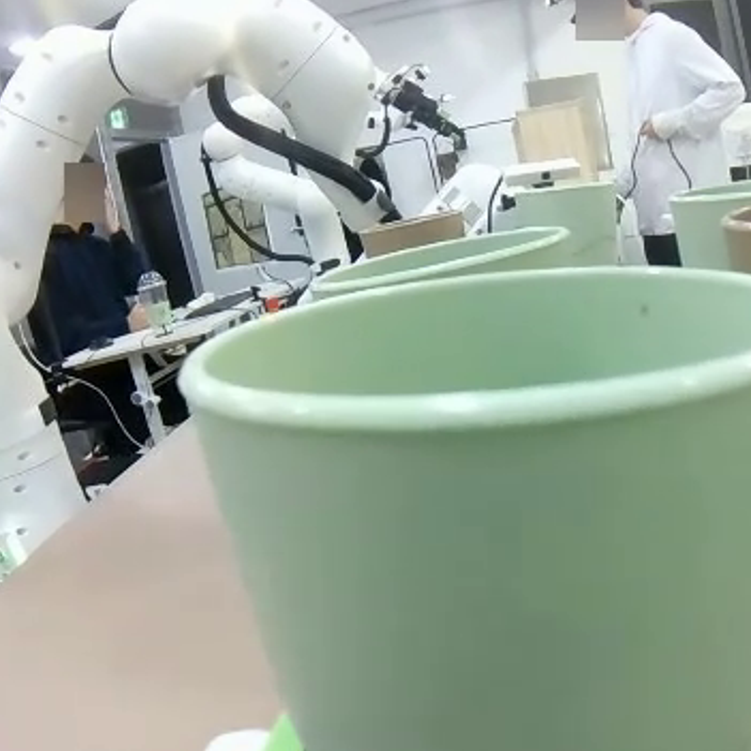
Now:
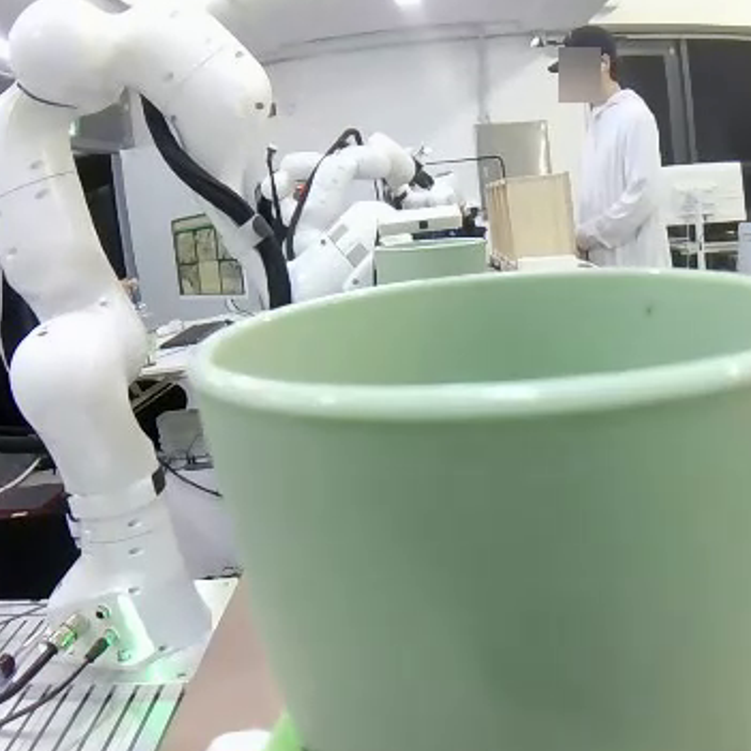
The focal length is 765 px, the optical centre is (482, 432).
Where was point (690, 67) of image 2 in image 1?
[738, 9]
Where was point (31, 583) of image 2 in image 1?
hidden
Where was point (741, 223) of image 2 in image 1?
out of view
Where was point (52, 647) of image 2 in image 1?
out of view
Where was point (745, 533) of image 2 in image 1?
on the gripper
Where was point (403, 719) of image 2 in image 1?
on the gripper
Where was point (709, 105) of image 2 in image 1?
out of view
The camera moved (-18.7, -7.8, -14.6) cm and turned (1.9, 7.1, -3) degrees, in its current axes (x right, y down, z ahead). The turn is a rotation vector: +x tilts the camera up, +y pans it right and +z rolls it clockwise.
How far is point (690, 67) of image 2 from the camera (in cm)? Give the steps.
In image 1: (738, 9)
Lens distortion: too large to triangulate
Depth by eye ≈ 575.3 cm
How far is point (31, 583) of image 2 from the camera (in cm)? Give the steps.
In image 1: hidden, so can't triangulate
Depth by eye ≈ 210.0 cm
